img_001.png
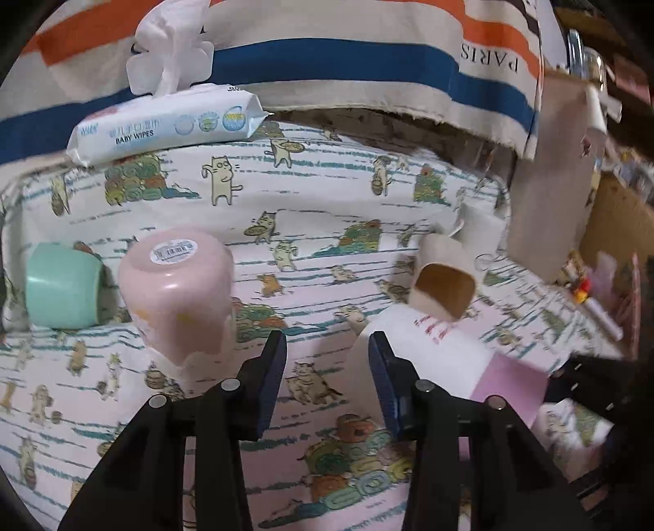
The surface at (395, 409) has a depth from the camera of 7.1 centimetres.
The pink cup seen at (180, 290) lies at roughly 12.7 centimetres from the camera.
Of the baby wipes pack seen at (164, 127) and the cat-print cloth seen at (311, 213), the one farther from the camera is the cat-print cloth.
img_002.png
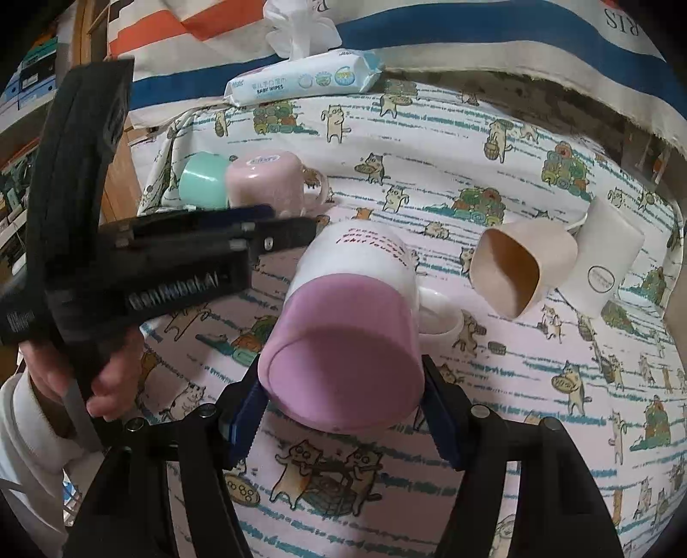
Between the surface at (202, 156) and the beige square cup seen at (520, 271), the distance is 45.8 centimetres.
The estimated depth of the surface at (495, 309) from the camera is 20.7 centimetres.
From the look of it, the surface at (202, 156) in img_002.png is 33.3 centimetres from the camera.
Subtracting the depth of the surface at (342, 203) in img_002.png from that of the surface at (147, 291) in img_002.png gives -27.7 centimetres.
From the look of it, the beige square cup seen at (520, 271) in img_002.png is 22.5 centimetres from the camera.
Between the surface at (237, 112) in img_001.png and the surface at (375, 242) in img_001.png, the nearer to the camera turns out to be the surface at (237, 112) in img_001.png.
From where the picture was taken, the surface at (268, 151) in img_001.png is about 23.8 centimetres away.
